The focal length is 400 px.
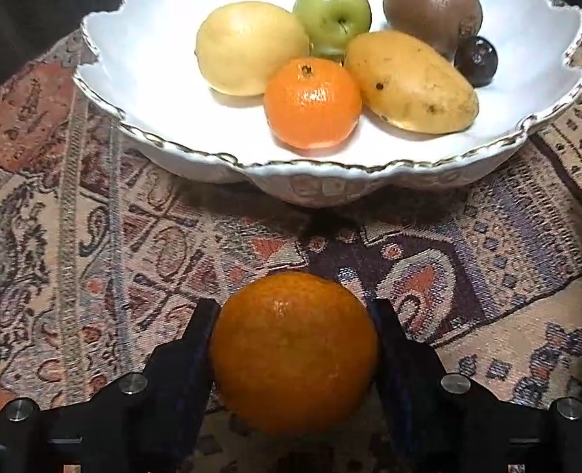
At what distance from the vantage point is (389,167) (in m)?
0.125

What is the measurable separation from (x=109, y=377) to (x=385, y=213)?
0.488ft

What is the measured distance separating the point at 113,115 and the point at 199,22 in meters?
0.132

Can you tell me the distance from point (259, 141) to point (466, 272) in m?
0.121

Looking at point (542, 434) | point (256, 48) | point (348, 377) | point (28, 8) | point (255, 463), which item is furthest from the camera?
point (28, 8)

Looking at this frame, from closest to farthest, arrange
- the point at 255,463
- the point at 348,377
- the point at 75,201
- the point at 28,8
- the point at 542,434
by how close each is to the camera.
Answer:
1. the point at 542,434
2. the point at 348,377
3. the point at 255,463
4. the point at 75,201
5. the point at 28,8

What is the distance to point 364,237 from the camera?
0.181 m

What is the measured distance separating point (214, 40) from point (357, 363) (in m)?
0.168

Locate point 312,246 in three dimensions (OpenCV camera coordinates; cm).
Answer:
(1.0, 0.5, 18.1)

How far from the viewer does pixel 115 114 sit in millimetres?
154

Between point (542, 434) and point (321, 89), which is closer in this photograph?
point (542, 434)

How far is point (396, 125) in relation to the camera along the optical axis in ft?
0.618

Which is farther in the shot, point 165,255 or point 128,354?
point 165,255

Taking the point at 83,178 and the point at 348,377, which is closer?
the point at 348,377

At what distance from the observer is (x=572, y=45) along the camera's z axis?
146mm

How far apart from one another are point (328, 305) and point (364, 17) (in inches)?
7.29

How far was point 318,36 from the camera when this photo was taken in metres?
0.208

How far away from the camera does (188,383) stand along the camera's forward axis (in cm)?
8.2

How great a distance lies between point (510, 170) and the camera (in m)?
0.186

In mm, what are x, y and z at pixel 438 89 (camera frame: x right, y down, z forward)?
(70, -68, 170)

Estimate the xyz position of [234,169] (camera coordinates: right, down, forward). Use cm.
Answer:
(-1.9, -2.3, 13.4)

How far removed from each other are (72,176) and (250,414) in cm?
19.6

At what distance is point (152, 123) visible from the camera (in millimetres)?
179
